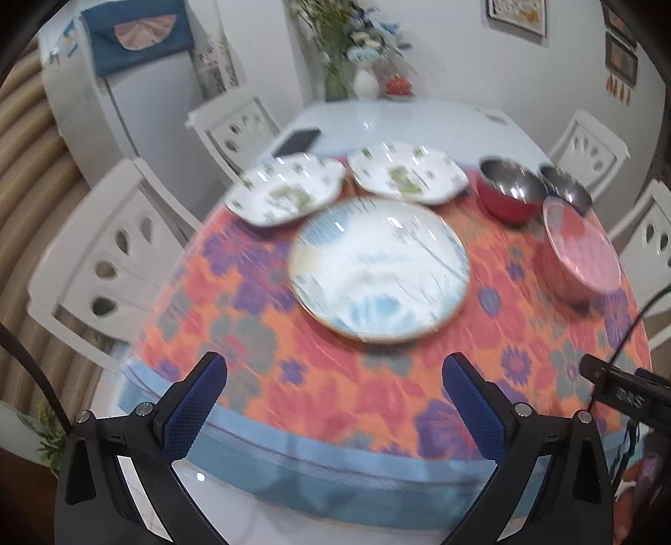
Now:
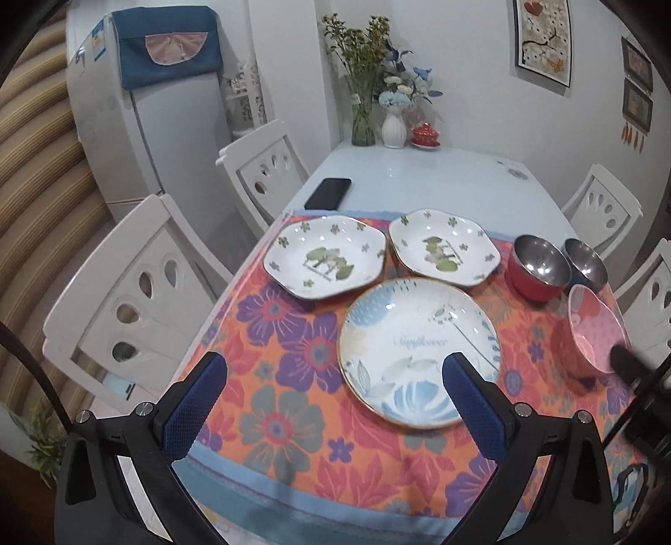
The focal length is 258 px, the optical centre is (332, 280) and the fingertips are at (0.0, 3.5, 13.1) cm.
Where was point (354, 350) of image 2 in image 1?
[307, 268]
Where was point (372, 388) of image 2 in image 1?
[325, 303]
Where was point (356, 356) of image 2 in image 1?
[309, 273]
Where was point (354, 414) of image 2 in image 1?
[308, 333]
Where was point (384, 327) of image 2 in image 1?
[341, 246]
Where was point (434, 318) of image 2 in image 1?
[396, 236]
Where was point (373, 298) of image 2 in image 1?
[328, 219]
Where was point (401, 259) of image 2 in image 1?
[362, 186]
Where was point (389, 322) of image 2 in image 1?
[346, 241]
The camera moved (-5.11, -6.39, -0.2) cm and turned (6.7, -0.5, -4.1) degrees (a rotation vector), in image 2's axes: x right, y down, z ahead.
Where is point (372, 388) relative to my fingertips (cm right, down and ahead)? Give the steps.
In image 1: (325, 303)
Lens distortion: too large to triangulate
Estimated depth ≈ 26.3 cm
Right of the camera ≈ 4.3 cm
Down from the camera ≈ 11.9 cm
Offset = (right, down, depth) - fingertips = (4.3, 11.9, 26.3) - (0.0, 3.5, 13.1) = (4.3, 8.4, 13.2) cm
Would closing now pinch that exact spot? no
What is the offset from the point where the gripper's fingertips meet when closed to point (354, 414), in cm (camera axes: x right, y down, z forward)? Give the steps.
In image 1: (308, 333)
Lens distortion: too large to triangulate
Estimated depth ≈ 25.2 cm
Right of the camera ≈ 2.4 cm
Down from the camera ≈ 14.6 cm
Offset = (right, down, depth) - fingertips = (2.4, 14.6, 25.2) - (0.0, 3.5, 13.1) = (2.4, 11.1, 12.1) cm
Would closing now pinch that exact spot? no
